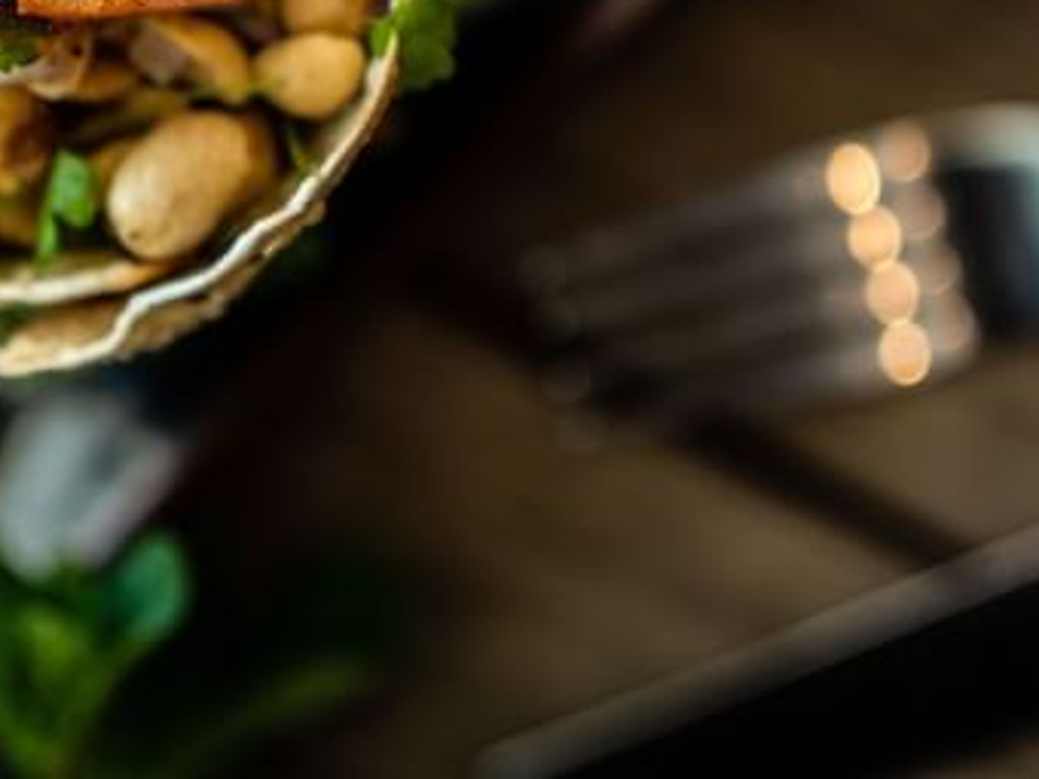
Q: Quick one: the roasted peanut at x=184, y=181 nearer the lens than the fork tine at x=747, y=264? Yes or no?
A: yes
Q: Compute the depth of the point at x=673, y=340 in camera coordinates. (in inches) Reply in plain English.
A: The estimated depth of the point at x=673, y=340 from the camera is 20.3in.
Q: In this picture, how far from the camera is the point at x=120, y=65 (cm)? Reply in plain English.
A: The point at x=120, y=65 lies at roughly 39.2cm from the camera.
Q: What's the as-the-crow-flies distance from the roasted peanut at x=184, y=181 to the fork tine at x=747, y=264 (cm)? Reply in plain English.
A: The 3D distance between the roasted peanut at x=184, y=181 and the fork tine at x=747, y=264 comes to 14.9cm.
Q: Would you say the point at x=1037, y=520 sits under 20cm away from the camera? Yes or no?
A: no
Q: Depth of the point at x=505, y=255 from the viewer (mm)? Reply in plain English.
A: The point at x=505, y=255 lies at roughly 529mm from the camera.
